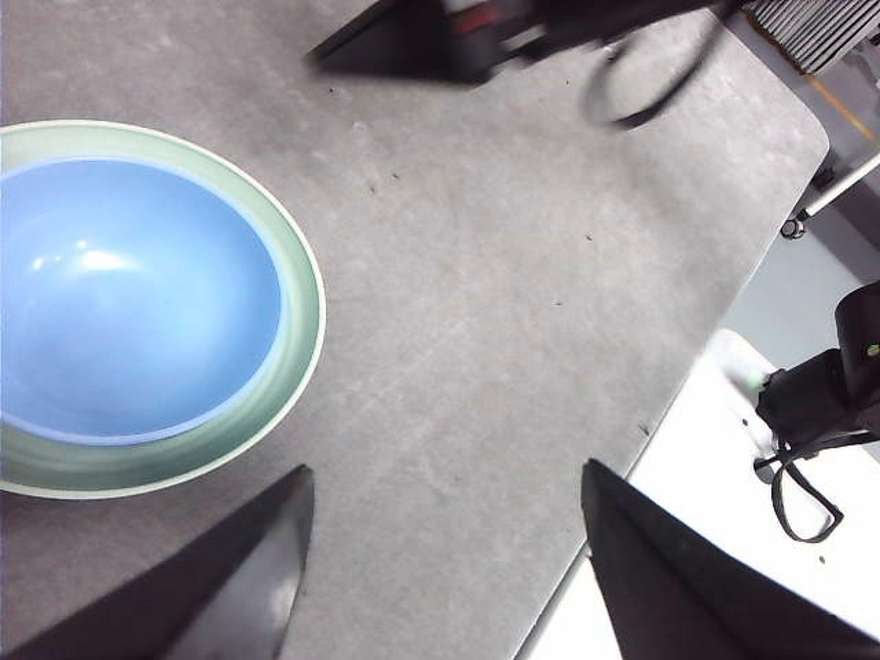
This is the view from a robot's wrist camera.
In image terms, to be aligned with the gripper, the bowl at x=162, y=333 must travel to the right.
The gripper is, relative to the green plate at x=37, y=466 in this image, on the right.
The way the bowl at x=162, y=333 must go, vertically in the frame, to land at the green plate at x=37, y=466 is down.
